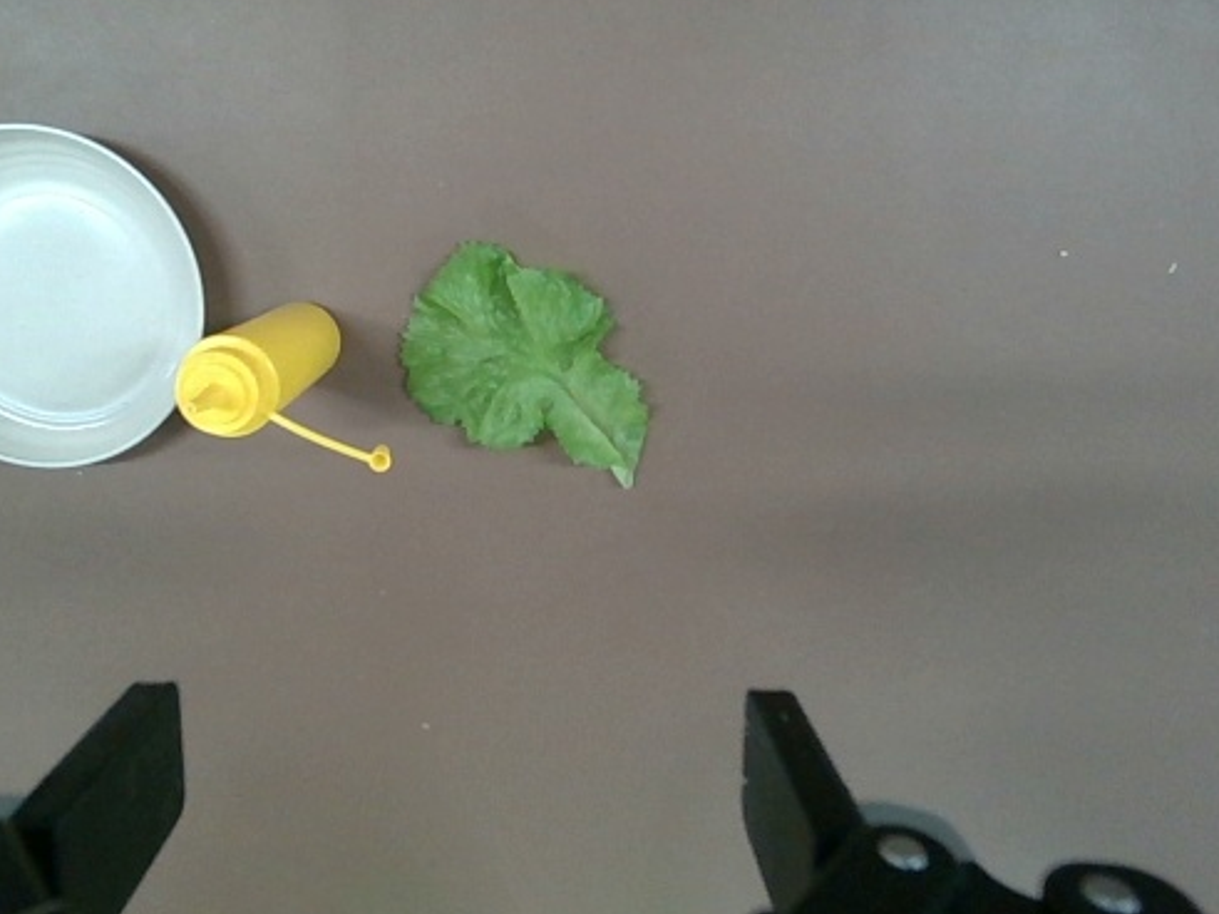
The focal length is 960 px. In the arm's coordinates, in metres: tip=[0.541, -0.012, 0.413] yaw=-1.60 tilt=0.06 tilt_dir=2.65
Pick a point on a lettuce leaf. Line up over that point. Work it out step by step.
Lettuce leaf: pixel (505, 363)
Going straight down, the gripper lands at: (527, 348)
Gap right in the picture ≈ -0.013 m
Gap up in the picture ≈ -0.009 m
Picture right, in the arm's axes = (cos(yaw), sin(yaw)) = (cos(-1.60), sin(-1.60)) = (-0.029, -1.000)
Picture up, in the arm's axes = (-sin(yaw), cos(yaw)) = (1.000, -0.029)
Move = gap right · picture right + gap up · picture up = -0.013 · (-0.029, -1.000) + (-0.009) · (1.000, -0.029) = (-0.009, 0.013) m
New position = tip + move = (0.541, -0.012) + (-0.009, 0.013) = (0.532, 0.001) m
Distance to move = √((-0.009)² + 0.013²) = 0.016 m
Lined up already (within 0.02 m)? 0.016 < 0.02, so yes
